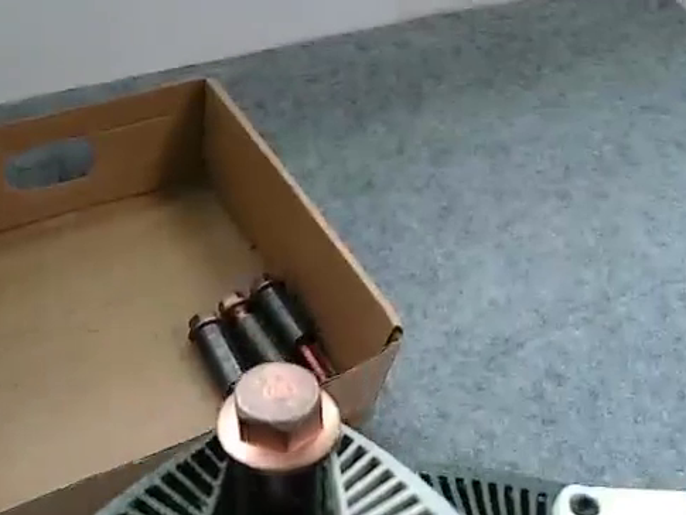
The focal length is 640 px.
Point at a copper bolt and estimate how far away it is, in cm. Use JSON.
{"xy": [280, 423], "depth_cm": 10.6}
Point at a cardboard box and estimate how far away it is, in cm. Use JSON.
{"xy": [34, 371], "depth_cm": 30.1}
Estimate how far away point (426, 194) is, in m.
0.397
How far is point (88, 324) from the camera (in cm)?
32.0
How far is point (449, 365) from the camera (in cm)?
32.2
